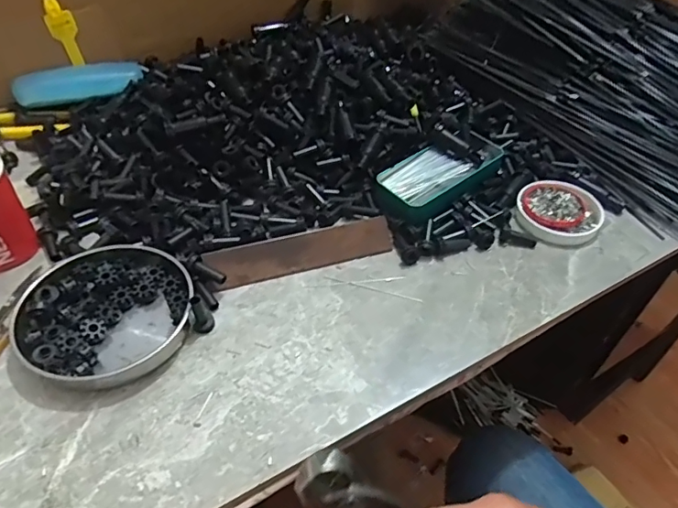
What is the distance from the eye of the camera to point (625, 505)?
1.157 meters

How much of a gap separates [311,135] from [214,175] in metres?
0.120

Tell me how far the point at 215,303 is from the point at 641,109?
0.586 m

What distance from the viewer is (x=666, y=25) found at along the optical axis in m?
0.764

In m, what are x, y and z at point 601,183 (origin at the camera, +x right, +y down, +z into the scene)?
(0.311, -0.083, 0.613)

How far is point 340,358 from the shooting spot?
439 millimetres

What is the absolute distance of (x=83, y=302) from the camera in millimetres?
456

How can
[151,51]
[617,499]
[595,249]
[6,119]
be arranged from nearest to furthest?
[595,249] → [6,119] → [151,51] → [617,499]

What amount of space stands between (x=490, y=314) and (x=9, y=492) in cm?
39.9

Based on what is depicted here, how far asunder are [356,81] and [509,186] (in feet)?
0.790

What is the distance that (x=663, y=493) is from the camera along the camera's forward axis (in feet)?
3.896

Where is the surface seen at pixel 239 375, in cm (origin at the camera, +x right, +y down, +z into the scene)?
(-8.1, 10.0, 42.5)

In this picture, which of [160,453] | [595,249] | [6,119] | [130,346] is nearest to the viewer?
[160,453]

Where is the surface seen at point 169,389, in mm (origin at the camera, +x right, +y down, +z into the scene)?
(-136, 109, 416)

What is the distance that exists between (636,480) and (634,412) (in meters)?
0.219

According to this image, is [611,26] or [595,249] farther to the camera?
[611,26]

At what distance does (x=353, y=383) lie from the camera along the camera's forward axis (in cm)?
42.1

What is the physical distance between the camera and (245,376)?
0.425 meters

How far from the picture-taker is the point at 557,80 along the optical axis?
2.318 feet

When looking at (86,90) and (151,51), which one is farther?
(151,51)

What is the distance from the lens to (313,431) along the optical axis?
0.390 meters

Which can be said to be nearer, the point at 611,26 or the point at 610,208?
the point at 610,208

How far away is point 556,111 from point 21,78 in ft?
2.321
